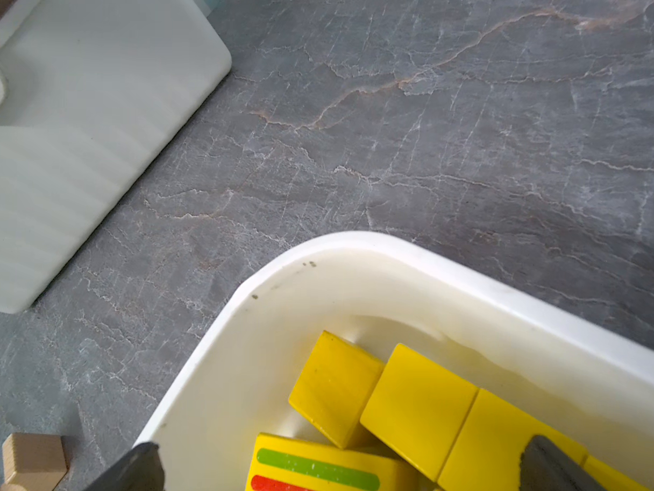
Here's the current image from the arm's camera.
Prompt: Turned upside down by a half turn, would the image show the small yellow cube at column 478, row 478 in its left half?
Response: Yes

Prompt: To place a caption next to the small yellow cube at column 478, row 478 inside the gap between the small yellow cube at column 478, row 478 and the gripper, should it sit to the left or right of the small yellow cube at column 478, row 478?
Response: Left

